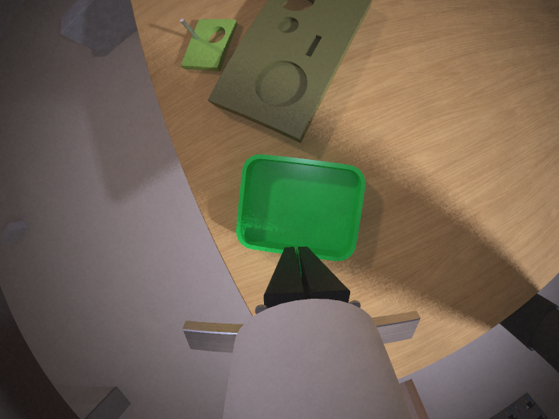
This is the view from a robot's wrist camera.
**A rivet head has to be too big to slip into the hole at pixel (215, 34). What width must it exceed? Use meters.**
0.025

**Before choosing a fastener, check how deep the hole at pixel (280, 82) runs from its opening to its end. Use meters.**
0.005

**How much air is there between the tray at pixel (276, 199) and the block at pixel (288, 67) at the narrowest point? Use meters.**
0.018

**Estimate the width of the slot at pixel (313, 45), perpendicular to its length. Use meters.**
0.007

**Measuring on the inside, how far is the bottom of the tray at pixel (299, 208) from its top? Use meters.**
0.022

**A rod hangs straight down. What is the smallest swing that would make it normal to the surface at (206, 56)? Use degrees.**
0

